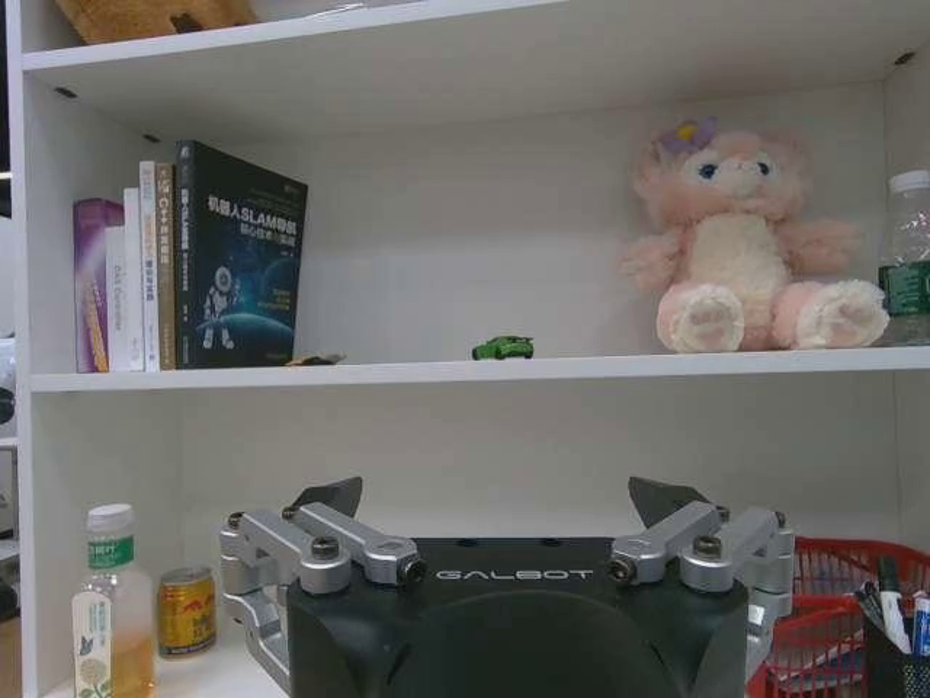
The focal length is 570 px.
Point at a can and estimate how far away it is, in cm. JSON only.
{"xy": [185, 610], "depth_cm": 67.7}
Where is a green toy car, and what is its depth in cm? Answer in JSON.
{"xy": [503, 348], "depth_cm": 56.8}
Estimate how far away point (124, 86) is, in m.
0.648
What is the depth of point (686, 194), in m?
0.620
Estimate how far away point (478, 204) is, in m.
0.764
